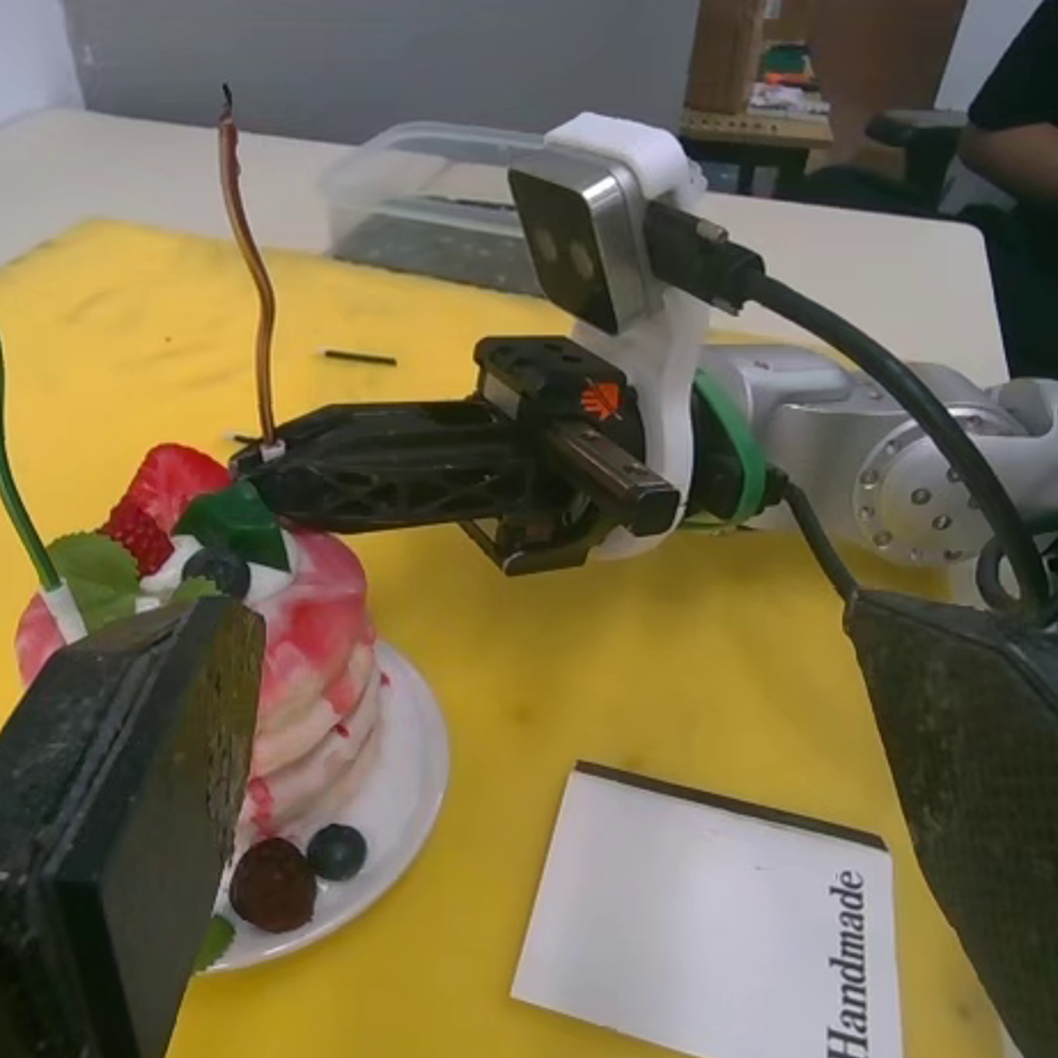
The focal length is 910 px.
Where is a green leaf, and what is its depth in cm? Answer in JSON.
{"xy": [228, 517], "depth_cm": 20.1}
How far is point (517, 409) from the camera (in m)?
0.235
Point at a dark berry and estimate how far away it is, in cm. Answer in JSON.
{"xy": [336, 850], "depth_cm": 21.7}
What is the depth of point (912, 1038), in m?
0.204
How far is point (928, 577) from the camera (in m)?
0.318
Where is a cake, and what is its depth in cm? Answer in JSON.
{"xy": [187, 533], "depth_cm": 19.8}
